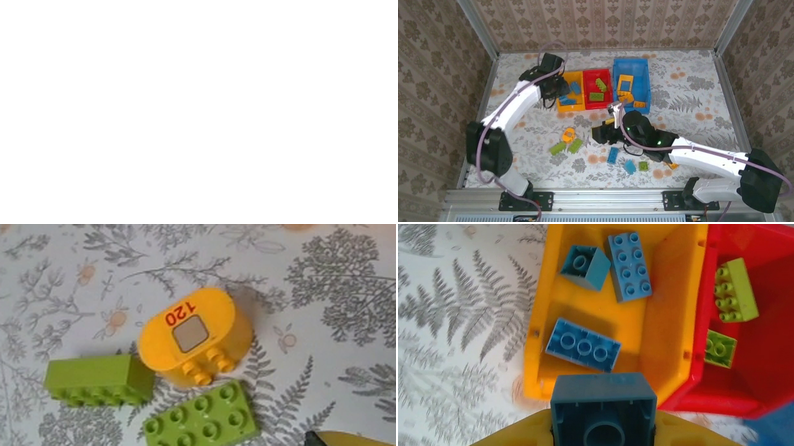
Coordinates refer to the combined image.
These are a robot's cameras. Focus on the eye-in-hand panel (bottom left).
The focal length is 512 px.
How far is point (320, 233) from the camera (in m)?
0.32
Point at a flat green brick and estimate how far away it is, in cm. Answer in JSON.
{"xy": [200, 425], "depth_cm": 28.2}
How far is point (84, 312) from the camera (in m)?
0.39
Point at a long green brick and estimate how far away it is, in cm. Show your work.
Position in the image: (98, 378)
Endpoints: (45, 380), (154, 380)
Apparent size = 154 - 45 = 109 px
Real size: about 7.1 cm
Distance = focal length * real size / apparent size = 512 * 7.1 / 109 = 33.4 cm
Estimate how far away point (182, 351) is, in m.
0.29
